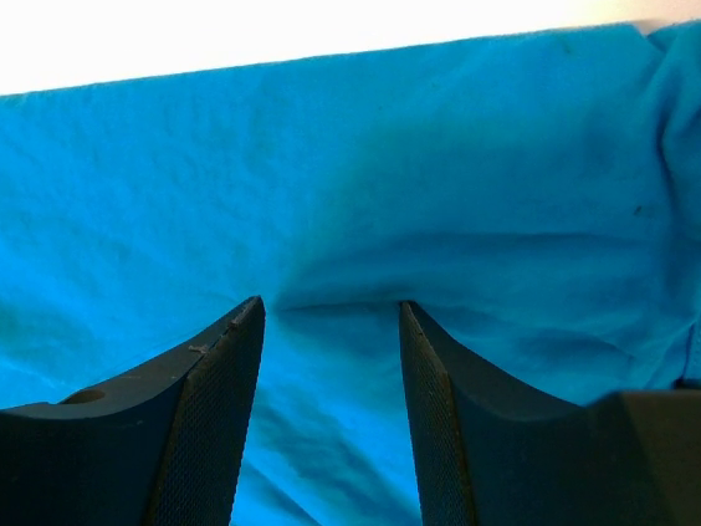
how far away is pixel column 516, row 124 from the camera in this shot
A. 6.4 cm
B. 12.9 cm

B.

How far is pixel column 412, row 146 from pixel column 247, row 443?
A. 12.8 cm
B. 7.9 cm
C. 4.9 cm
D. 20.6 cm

A.

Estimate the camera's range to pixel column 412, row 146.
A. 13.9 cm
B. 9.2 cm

A.

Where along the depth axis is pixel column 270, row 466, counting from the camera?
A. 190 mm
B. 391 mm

A.

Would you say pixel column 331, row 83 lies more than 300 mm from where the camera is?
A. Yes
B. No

B.

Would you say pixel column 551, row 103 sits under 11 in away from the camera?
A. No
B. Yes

B.

